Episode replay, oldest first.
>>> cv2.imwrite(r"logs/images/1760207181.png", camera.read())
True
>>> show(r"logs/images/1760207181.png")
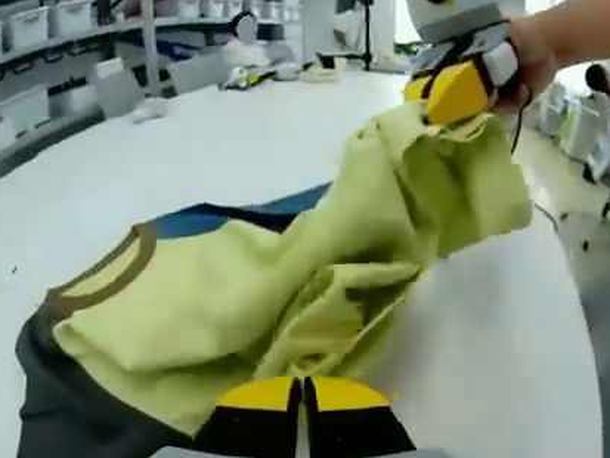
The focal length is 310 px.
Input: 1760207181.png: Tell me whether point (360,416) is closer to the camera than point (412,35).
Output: Yep.
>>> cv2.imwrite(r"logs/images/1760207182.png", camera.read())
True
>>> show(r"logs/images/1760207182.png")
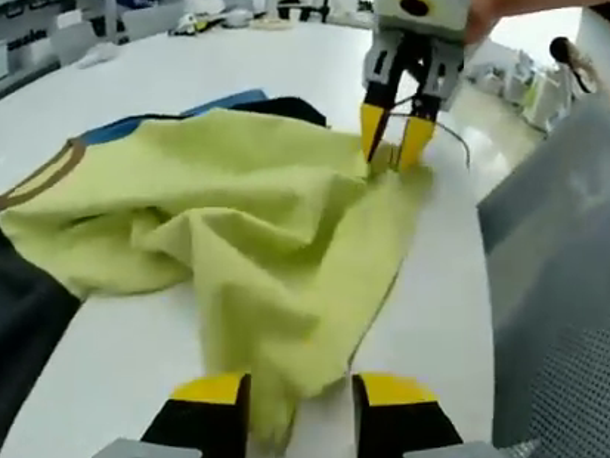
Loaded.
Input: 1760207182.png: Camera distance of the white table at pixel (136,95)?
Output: 0.435 m.
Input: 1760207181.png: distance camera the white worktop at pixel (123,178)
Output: 0.455 m.
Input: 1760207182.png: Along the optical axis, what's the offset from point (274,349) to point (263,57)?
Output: 0.518 m.
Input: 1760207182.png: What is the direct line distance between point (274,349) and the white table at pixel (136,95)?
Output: 0.484 m.
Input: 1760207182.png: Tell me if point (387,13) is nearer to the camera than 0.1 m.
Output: Nope.
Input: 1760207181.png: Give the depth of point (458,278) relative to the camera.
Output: 0.258 m.
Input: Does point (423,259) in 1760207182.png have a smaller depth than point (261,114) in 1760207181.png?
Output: Yep.
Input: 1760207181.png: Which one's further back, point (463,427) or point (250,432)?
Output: Point (463,427).
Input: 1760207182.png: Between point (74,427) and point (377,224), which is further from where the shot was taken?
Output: Point (377,224).
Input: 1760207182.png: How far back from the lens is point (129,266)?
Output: 0.176 m.
